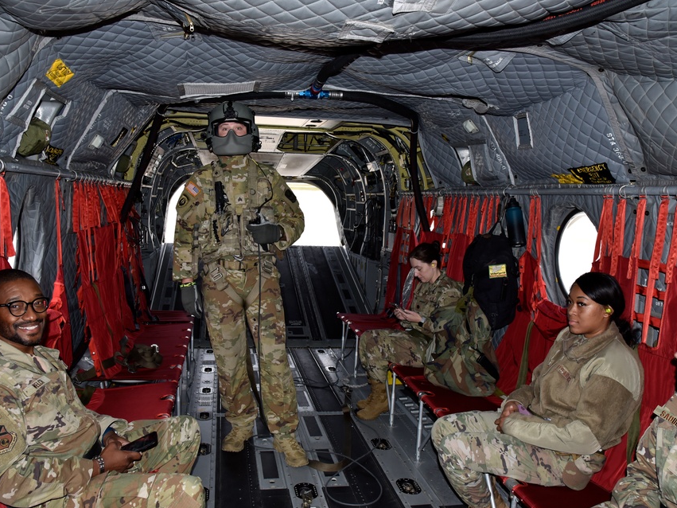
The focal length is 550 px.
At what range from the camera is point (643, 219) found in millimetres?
3396

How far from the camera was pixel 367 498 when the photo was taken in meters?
3.90

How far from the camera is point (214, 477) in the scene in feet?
13.5

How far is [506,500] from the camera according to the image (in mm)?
3990

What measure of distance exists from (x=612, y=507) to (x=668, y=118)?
1.97 meters

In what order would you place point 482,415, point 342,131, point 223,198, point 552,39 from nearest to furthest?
point 552,39 → point 482,415 → point 223,198 → point 342,131

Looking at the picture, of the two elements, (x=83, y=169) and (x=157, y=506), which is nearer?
(x=157, y=506)

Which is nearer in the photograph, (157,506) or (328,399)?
(157,506)

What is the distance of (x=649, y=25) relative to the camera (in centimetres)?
237

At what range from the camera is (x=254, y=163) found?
4405 mm

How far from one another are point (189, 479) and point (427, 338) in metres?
3.07

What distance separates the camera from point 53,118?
3.70m

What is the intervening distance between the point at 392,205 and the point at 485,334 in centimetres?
468

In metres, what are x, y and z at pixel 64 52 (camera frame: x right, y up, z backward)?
(-1.56, 1.14, -3.13)

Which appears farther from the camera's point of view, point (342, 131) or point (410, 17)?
point (342, 131)

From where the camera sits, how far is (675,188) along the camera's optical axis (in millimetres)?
3095

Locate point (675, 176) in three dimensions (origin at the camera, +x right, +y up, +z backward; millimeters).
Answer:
(1961, 451, -3198)

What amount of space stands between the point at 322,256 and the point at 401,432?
643 cm

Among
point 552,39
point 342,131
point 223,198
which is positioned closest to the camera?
point 552,39

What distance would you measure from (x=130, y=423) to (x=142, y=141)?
4.69 metres

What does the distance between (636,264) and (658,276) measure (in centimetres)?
16

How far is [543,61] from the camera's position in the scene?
3376 millimetres

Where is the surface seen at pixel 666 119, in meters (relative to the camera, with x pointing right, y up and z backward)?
(1.72, 0.71, -2.89)
